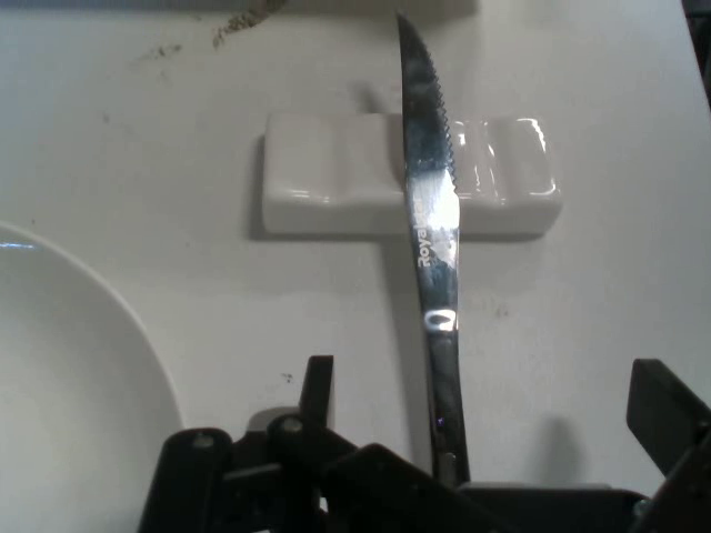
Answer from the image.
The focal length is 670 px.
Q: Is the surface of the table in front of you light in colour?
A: Yes, the table surface is white or pale grey.
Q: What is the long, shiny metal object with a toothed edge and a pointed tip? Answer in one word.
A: Knife
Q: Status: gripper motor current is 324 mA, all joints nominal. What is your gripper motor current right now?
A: My gripper motor current is 324 mA.
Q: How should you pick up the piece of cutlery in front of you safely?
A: Grip it by the handle and keep the serrated edge away from people.
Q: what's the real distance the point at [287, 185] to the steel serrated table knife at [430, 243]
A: 5.1cm
